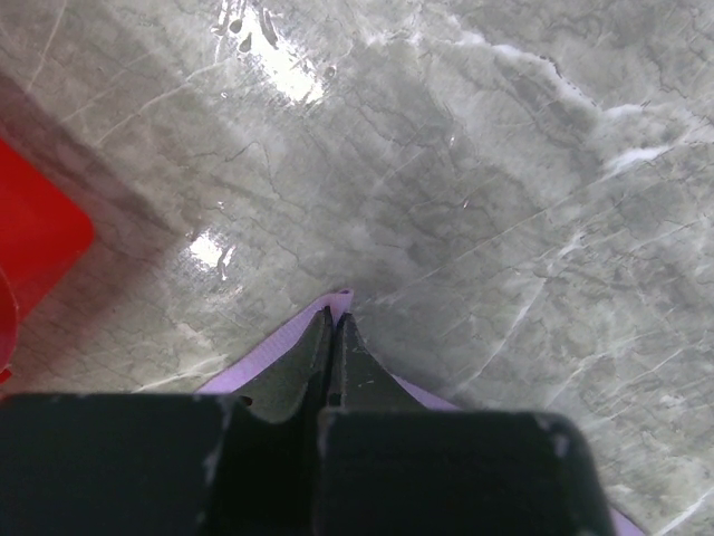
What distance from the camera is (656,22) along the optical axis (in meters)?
0.13

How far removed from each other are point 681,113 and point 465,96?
7.0cm

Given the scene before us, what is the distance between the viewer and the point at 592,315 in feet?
0.52

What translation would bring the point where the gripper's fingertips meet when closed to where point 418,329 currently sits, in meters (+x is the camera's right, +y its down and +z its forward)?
(0.029, 0.004, 0.008)

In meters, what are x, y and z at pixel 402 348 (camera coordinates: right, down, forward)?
(0.017, 0.028, 0.159)

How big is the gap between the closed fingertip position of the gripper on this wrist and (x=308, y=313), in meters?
0.01

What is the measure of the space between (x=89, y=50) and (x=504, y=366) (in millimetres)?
171

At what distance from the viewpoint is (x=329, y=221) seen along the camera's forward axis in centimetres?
14.4

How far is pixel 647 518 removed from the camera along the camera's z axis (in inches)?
7.42

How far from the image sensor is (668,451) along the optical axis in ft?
0.58

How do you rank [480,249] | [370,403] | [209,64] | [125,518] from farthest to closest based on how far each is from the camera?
[480,249]
[209,64]
[370,403]
[125,518]

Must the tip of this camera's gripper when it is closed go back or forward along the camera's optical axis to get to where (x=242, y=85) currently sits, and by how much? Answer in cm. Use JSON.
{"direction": "back", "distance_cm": 1.9}

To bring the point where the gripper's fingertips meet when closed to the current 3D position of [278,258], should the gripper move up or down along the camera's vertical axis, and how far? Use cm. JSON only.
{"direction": "up", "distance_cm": 2.2}

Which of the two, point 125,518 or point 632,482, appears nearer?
point 125,518

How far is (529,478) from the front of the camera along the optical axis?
0.099 ft

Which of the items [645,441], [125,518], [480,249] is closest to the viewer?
[125,518]

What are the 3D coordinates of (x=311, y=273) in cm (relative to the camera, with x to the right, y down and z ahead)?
(-1.5, 0.1, 14.9)

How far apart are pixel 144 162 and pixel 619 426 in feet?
0.66

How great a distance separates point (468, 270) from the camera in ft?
0.50

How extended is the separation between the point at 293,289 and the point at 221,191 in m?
0.04

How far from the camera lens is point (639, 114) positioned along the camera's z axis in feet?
0.45

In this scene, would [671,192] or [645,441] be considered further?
[645,441]

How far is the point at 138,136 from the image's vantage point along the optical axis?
134 millimetres

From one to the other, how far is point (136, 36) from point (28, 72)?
0.03 metres

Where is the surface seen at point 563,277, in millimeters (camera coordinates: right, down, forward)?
(74, 2, 153)

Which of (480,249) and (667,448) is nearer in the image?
(480,249)

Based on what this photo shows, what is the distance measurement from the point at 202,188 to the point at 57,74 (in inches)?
2.04
